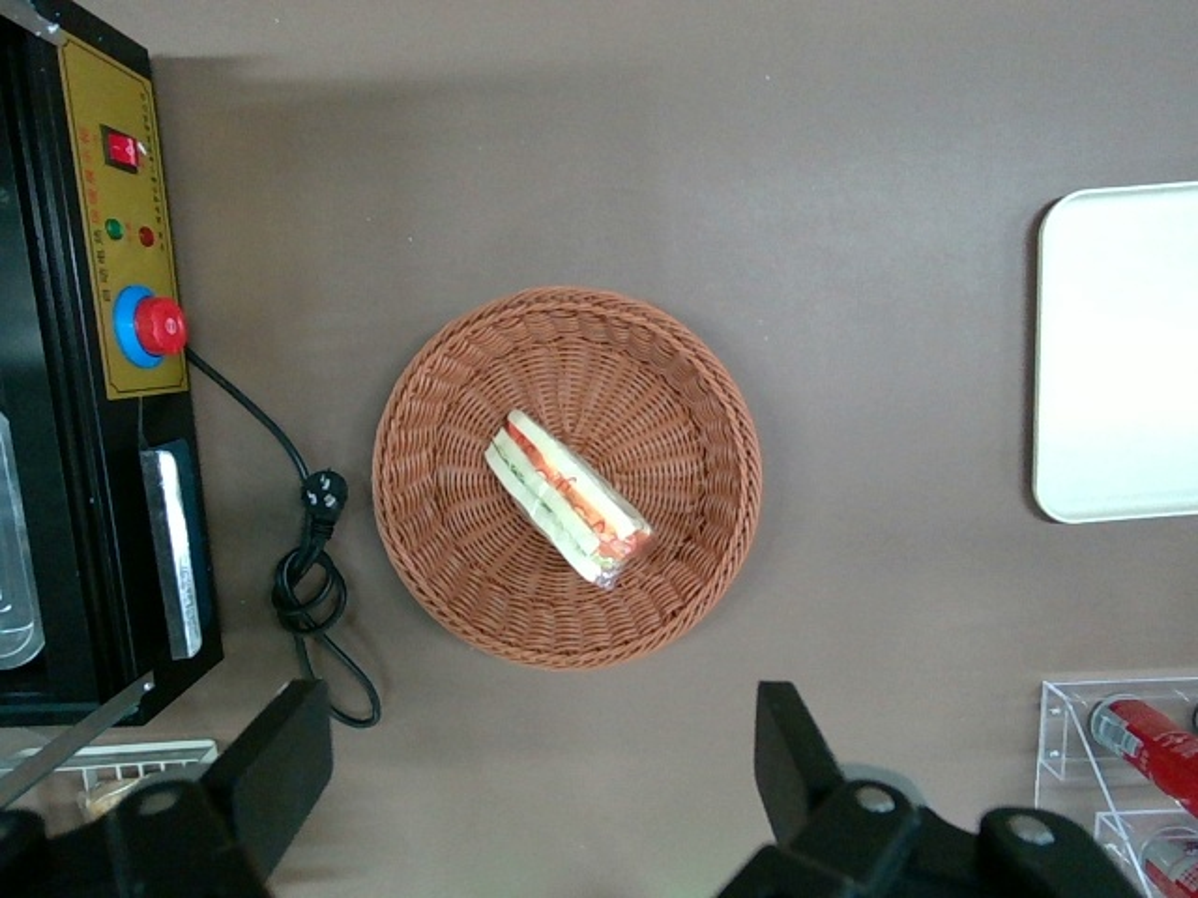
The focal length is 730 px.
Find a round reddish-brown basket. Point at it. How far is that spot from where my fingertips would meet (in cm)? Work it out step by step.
Where the fingertips would meet: pixel (550, 691), depth ~ 16.3 cm
Round reddish-brown basket: pixel (440, 545), depth ~ 58.7 cm
Ahead = object depth - fingertip depth = 58.7 - 16.3 = 42.4 cm
Right of the fingertips ~ -12.0 cm
Down from the fingertips ~ 1.8 cm
Total distance = sqrt(ahead**2 + right**2 + down**2) = sqrt(42.4**2 + (-12.0)**2 + 1.8**2) = 44.1 cm
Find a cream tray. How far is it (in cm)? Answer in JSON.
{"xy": [1124, 356], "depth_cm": 58.3}
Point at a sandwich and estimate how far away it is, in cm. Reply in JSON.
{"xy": [568, 500], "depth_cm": 50.4}
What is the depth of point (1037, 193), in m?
0.564
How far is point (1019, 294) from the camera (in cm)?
57.6
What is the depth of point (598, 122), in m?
0.556
